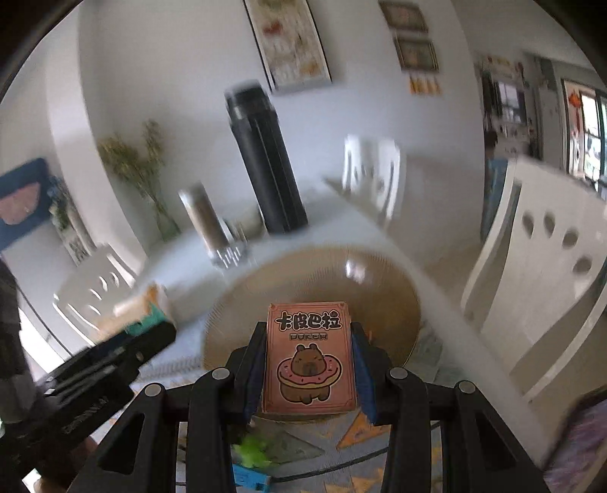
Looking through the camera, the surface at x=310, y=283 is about 14.5 in away.
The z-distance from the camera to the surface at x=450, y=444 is 2.0 in.
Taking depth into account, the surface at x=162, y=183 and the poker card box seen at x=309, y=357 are 39.0 in apart.
